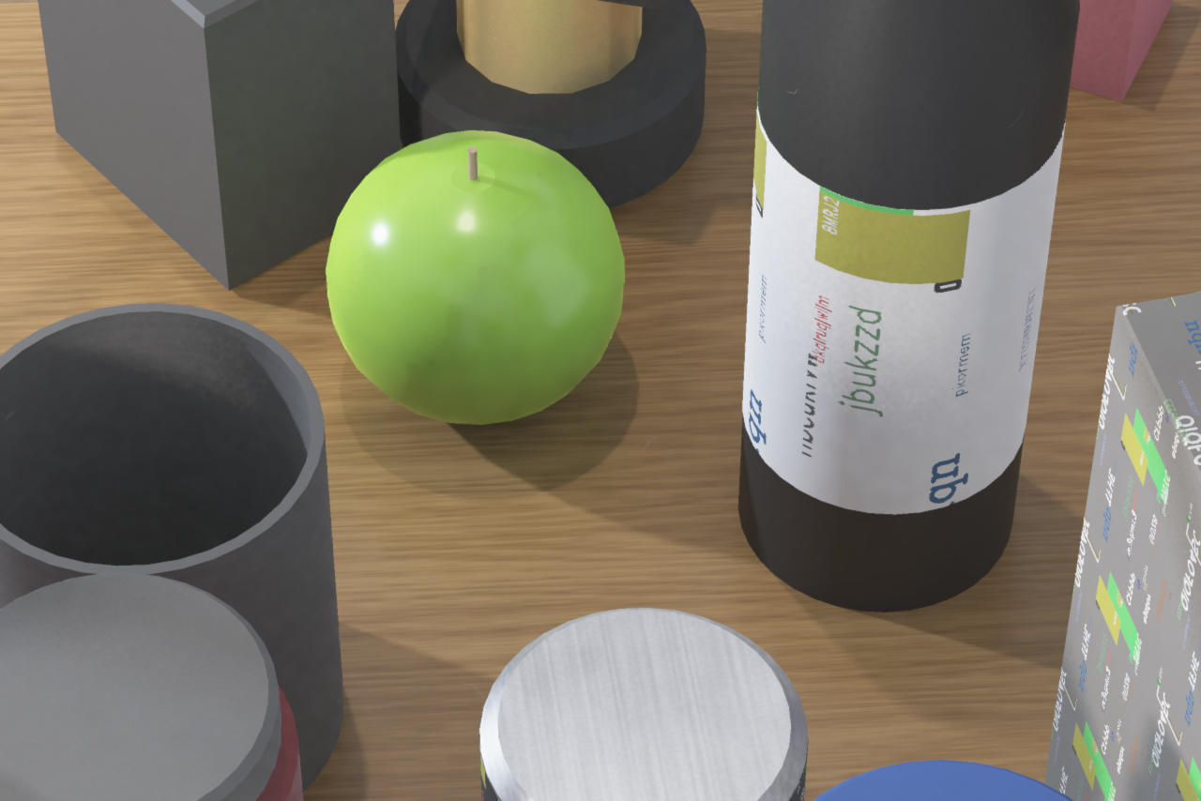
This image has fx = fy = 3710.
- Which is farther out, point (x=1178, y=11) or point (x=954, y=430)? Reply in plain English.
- My answer is point (x=1178, y=11).
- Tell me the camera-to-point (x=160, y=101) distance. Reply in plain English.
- 105.1cm, roughly.
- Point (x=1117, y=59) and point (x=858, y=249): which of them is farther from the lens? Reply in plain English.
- I'd go with point (x=1117, y=59).
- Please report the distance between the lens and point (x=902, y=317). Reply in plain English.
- Depth: 91.6cm.
